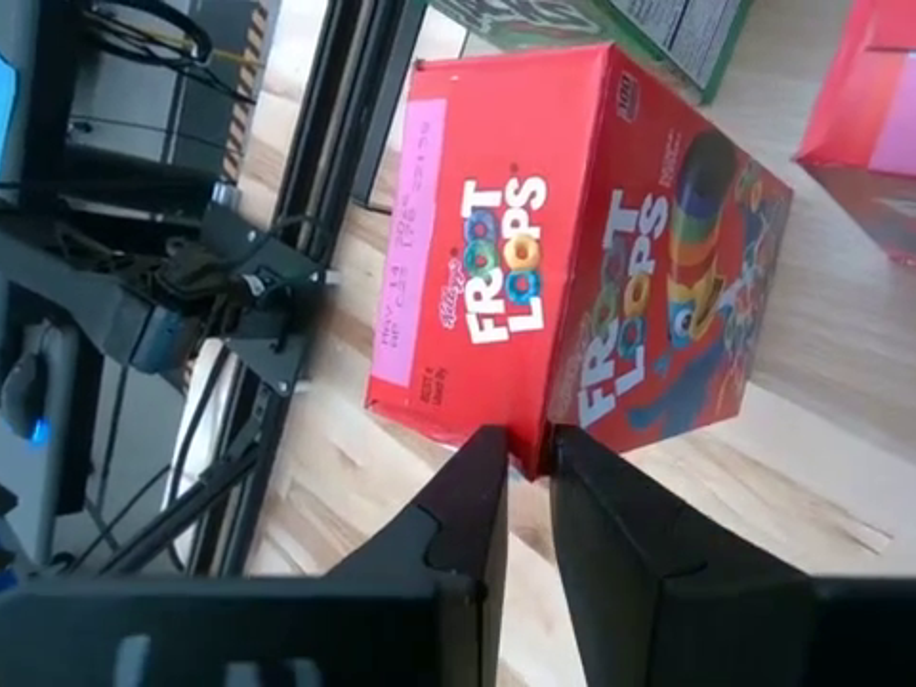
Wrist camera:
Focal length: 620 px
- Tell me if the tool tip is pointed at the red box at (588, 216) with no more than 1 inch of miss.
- no
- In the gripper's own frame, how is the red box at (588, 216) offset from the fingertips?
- right: 0.9 cm, up: 4.0 cm, forward: 0.7 cm
